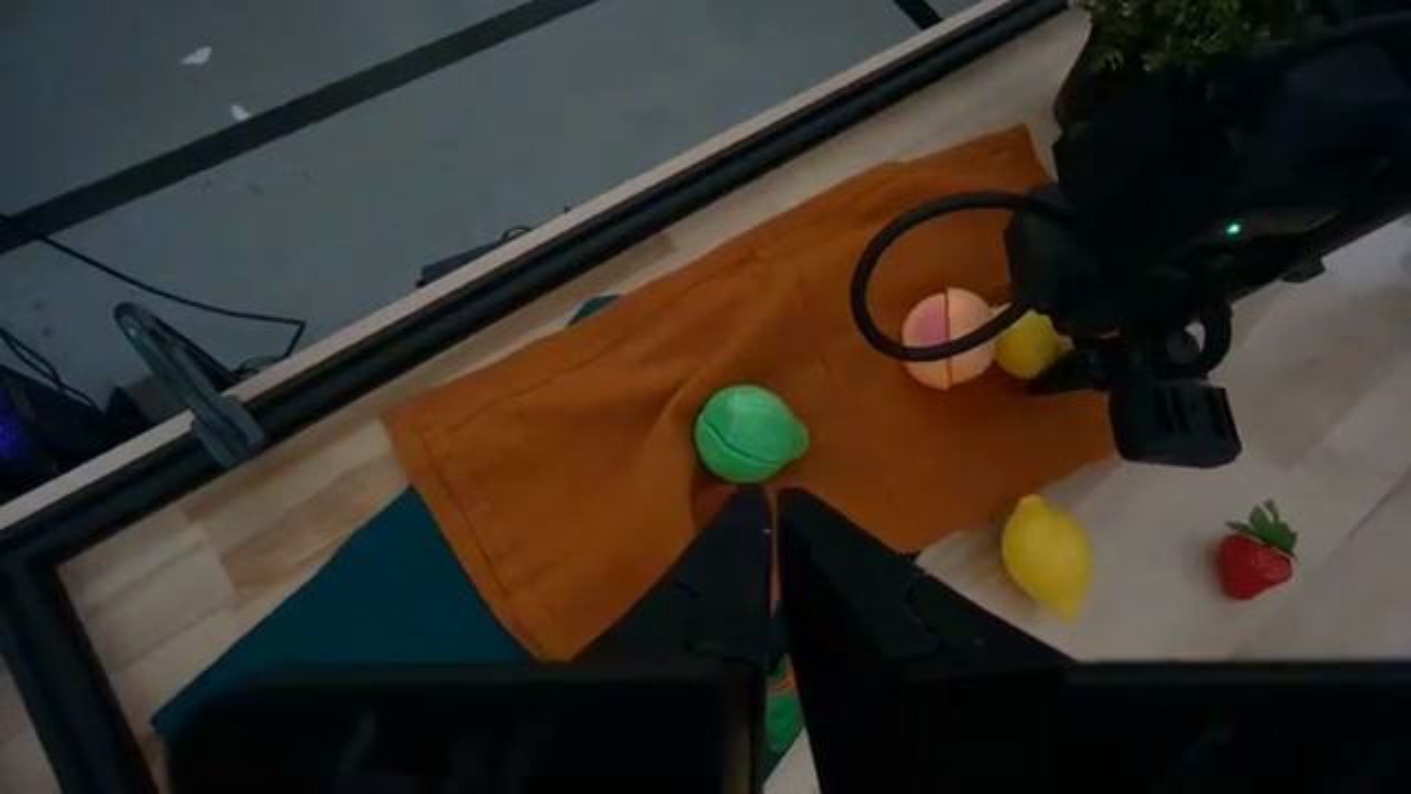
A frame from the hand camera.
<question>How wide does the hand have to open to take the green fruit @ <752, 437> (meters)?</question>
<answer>0.050 meters</answer>
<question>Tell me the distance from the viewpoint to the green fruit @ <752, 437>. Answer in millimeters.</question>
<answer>353 millimeters</answer>
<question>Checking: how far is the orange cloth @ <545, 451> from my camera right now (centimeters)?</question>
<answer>37.4 centimeters</answer>
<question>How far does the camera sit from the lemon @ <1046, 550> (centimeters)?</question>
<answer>36.0 centimeters</answer>
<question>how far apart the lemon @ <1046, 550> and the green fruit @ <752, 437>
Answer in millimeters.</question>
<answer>160 millimeters</answer>
